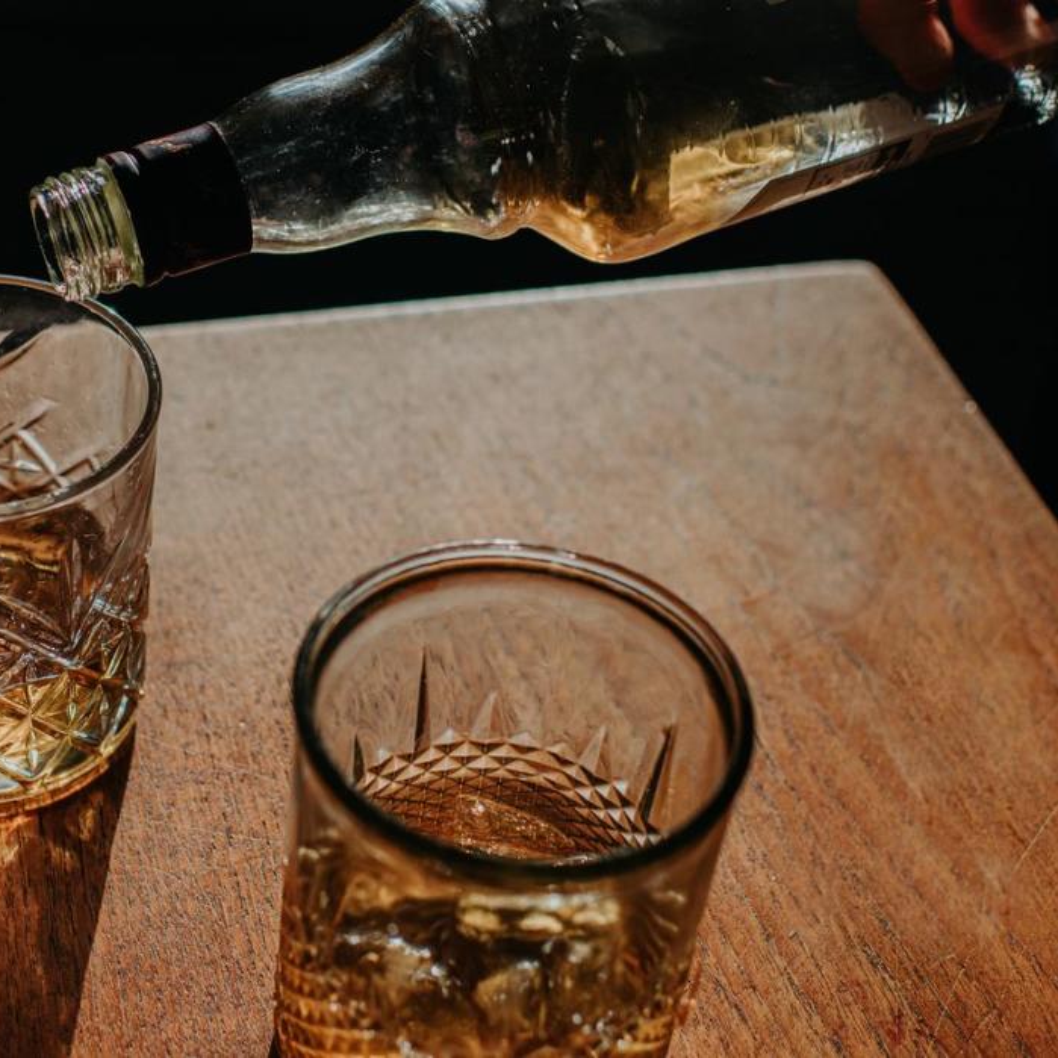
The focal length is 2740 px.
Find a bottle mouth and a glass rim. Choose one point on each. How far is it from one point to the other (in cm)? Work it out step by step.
Bottle mouth: pixel (87, 233), depth ≈ 56.7 cm
Glass rim: pixel (551, 566), depth ≈ 52.7 cm
Gap across the image ≈ 11.5 cm
Depth gap = 56.7 - 52.7 = 4.0 cm
Total distance = sqrt(gap across the image^2 + depth gap^2) = sqrt(11.5^2 + 4.0^2) = 12.2 cm
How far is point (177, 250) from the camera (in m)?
0.554
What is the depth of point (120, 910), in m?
0.578
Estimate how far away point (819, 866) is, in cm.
59.5
